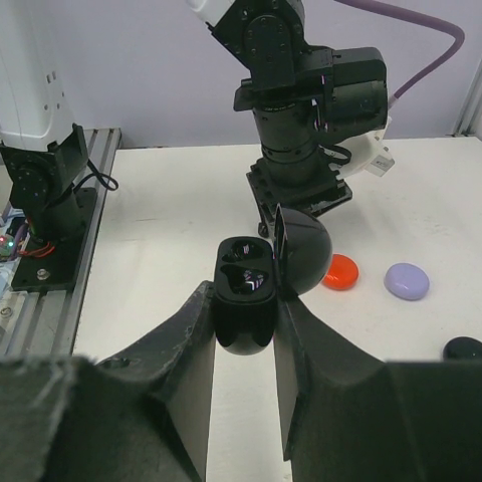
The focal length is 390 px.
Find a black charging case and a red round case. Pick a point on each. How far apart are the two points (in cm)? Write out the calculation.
Black charging case: at (246, 263), depth ≈ 13.5 cm
Red round case: at (339, 271), depth ≈ 45.7 cm
Offset in the image plane ≈ 11.0 cm
Depth offset = 45.7 - 13.5 = 32.2 cm
Straight-line distance = sqrt(offset in the image plane^2 + depth offset^2) = sqrt(11.0^2 + 32.2^2) = 34.0 cm
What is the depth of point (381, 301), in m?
0.449
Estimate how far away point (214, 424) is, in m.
0.339
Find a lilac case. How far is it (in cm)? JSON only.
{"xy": [407, 281], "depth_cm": 45.0}
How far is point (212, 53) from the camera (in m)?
0.685
